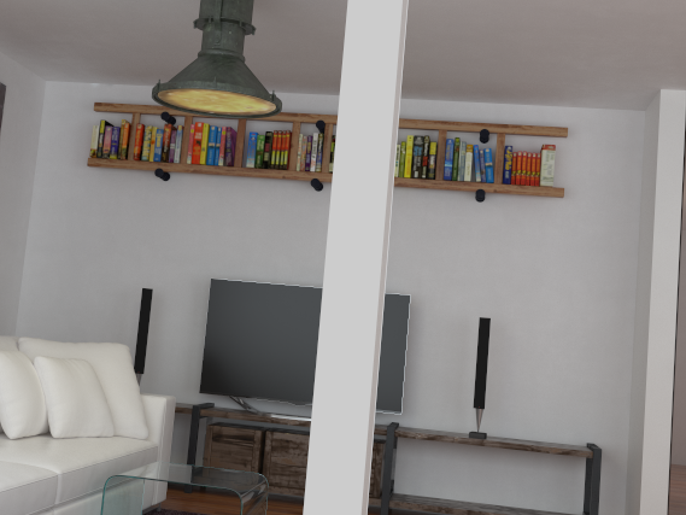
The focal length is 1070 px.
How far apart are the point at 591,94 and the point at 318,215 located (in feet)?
5.88

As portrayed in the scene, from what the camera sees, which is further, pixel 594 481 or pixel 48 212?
pixel 48 212

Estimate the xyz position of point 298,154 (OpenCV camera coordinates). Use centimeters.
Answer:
(-28, -64, 662)

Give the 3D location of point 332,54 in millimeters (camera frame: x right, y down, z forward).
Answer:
(-59, -1109, 5813)

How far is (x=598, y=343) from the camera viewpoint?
6460mm

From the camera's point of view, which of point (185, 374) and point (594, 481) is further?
point (185, 374)

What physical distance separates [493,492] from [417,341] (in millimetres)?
982

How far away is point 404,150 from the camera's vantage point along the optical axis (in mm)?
6542

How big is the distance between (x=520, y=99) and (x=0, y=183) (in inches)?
127

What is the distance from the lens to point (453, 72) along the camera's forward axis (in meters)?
6.00

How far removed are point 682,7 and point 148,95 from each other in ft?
11.7

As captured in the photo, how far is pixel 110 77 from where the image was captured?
6.78 meters

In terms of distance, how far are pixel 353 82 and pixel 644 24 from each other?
11.8 feet

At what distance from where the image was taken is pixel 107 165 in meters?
6.76

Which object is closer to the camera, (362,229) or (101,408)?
(362,229)

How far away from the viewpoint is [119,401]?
204 inches

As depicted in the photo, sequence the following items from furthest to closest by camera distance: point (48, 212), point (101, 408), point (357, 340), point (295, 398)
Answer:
point (48, 212) > point (295, 398) > point (101, 408) > point (357, 340)

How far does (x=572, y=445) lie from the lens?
20.9ft

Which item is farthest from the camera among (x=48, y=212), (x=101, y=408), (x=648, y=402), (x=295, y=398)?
(x=48, y=212)

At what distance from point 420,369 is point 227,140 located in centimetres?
184

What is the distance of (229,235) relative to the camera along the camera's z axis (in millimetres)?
6780

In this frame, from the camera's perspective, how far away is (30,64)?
659cm

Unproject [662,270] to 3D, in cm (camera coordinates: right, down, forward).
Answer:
(173, 7, 593)
